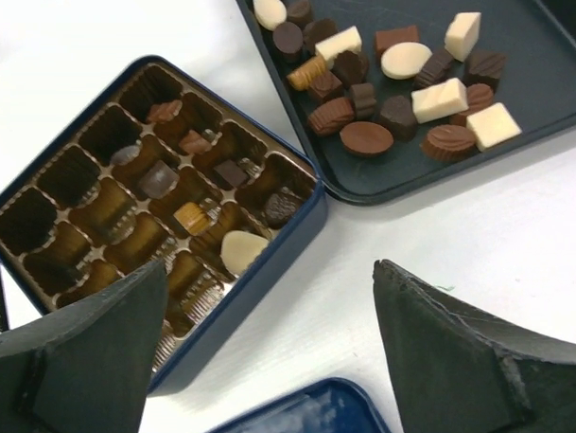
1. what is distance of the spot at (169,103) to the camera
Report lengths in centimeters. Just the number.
32.7
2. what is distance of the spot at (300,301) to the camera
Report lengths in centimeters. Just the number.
28.6
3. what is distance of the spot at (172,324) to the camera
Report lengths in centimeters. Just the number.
26.7
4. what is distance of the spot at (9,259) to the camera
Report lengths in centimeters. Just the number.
27.2
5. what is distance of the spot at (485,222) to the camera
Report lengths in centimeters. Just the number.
28.7
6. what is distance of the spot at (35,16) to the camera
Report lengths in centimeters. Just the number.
42.8
